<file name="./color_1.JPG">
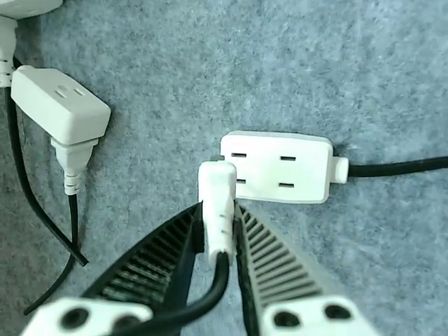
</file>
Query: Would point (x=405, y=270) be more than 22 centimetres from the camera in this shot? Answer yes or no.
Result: no
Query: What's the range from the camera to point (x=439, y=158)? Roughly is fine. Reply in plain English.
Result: The distance between the lens and point (x=439, y=158) is 13 centimetres.
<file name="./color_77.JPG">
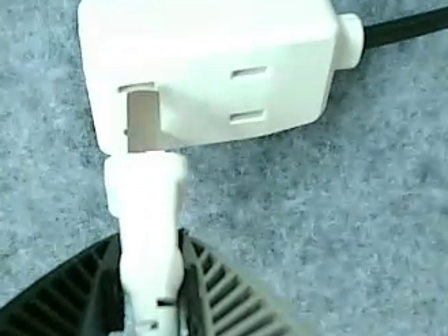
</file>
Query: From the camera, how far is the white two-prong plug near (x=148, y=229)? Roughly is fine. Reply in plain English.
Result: As far as I can tell, the white two-prong plug near (x=148, y=229) is 12 centimetres from the camera.
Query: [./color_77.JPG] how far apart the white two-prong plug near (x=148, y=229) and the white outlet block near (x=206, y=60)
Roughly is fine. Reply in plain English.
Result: The estimated distance from the white outlet block near (x=206, y=60) to the white two-prong plug near (x=148, y=229) is 3 centimetres.
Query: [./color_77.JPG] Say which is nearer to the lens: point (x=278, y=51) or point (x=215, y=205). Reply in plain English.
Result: Of point (x=215, y=205) and point (x=278, y=51), the one nearer the lens is point (x=278, y=51).
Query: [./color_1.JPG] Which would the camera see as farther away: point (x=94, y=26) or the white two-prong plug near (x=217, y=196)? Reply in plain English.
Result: Of point (x=94, y=26) and the white two-prong plug near (x=217, y=196), the more remote from the camera is point (x=94, y=26).
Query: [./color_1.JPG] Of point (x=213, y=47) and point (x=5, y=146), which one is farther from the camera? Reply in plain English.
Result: From the camera's viewpoint, the farther of point (x=5, y=146) and point (x=213, y=47) is point (x=5, y=146).
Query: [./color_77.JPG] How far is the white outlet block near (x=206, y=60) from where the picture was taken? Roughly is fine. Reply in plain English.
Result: From the lens, the white outlet block near (x=206, y=60) is about 12 centimetres away.
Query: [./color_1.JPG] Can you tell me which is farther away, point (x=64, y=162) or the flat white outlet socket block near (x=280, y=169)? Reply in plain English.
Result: Of point (x=64, y=162) and the flat white outlet socket block near (x=280, y=169), the more distant from the viewpoint is point (x=64, y=162).
